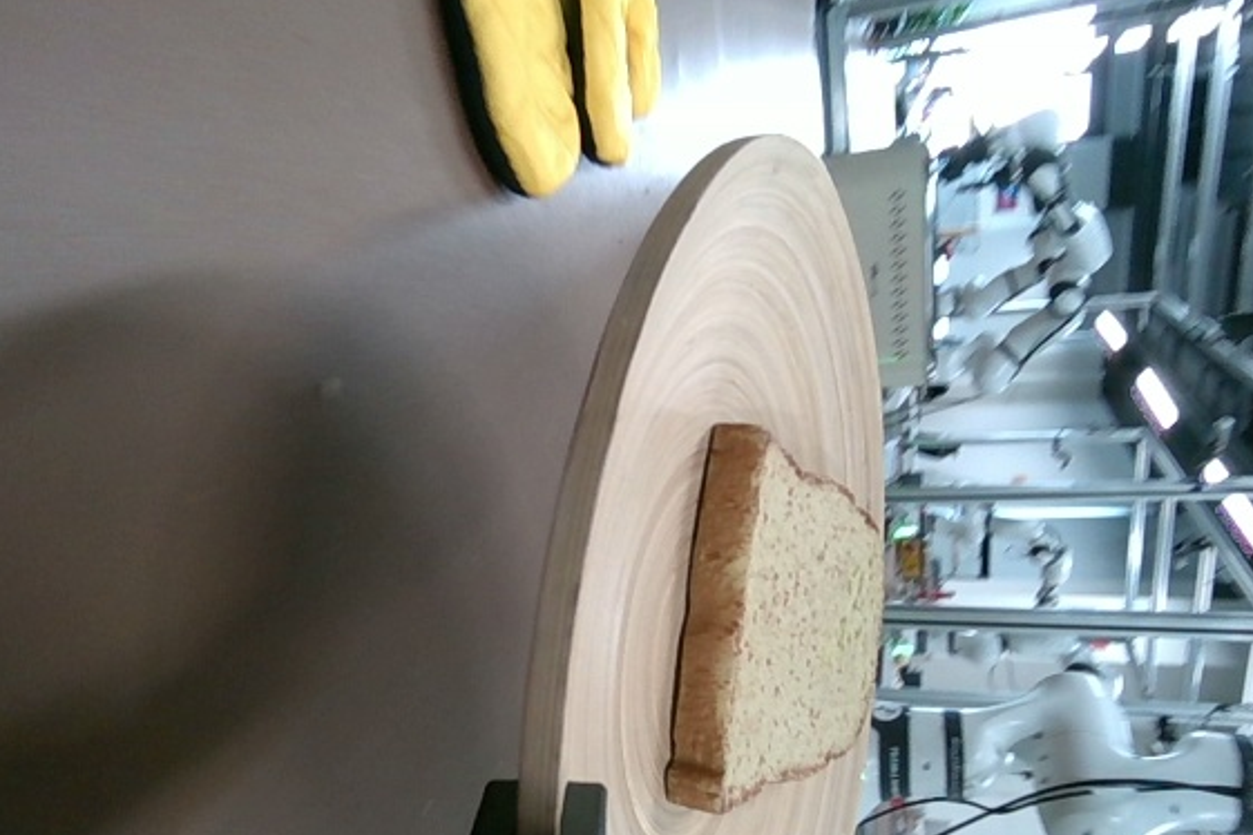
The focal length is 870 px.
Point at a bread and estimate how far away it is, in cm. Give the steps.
Pixel: (785, 568)
Edges: (764, 784), (799, 468)
Apparent size = √((799 − 764)² + (784 − 468)²) = 318 px
Real size ≈ 9.9 cm
Depth = focal length × real size ÷ apparent size = 870 × 9.9 ÷ 318 = 27.1 cm
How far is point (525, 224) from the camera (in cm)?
40.0
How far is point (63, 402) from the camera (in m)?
0.19
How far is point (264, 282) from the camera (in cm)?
24.4
